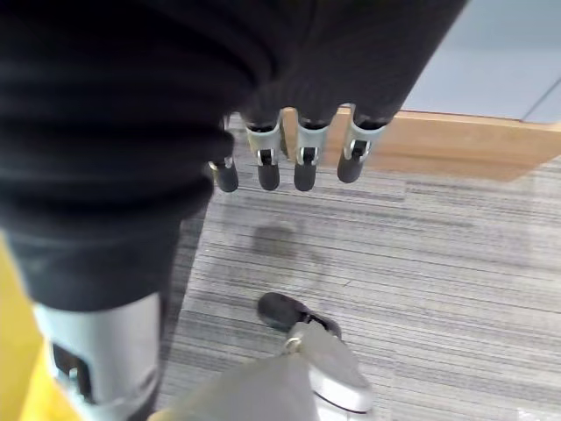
Operator: farther from camera: the point at (372,70) than the point at (131,272)?
Robot: yes
Operator: What is the distance between the camera and the point at (548,95) (mm)?
Robot: 350 millimetres
Operator: Is the point at (533,92) more in the foreground than the point at (394,70)?
Robot: no
Operator: Q: distance between the point at (57,326) and the point at (533,92) (mm)?
Robot: 527 millimetres
Operator: Depth of the point at (57,326) from the viewer (mm)?
Robot: 63 millimetres
Operator: Judge whether the point at (261,114) lies more than 200 millimetres away from the camera.
Robot: no
